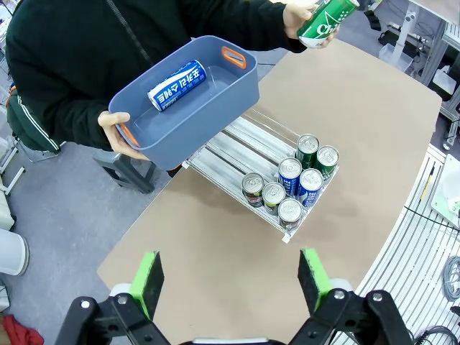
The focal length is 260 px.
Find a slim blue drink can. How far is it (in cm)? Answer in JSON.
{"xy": [312, 180], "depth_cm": 53.4}
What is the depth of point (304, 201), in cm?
59.8
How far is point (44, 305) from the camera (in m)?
1.505
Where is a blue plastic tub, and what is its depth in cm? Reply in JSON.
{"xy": [169, 134], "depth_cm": 41.5}
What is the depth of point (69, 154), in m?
2.049
